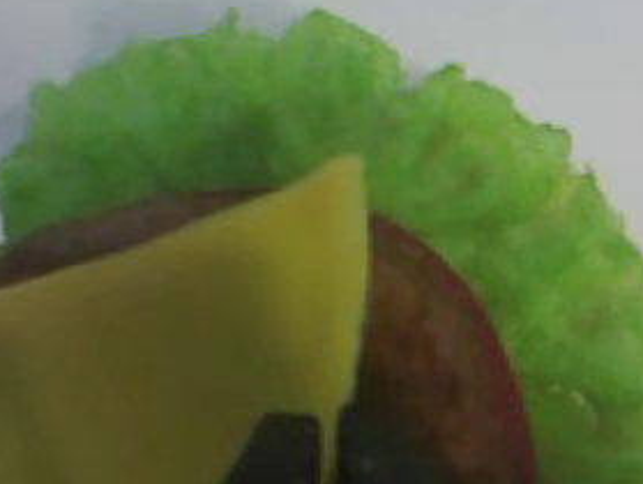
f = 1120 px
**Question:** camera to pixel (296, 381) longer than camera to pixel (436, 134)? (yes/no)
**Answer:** No

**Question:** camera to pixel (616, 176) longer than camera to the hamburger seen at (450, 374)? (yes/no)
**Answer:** Yes

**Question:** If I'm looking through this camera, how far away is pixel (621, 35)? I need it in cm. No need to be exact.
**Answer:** 17

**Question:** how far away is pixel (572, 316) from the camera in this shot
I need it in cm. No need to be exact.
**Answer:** 16

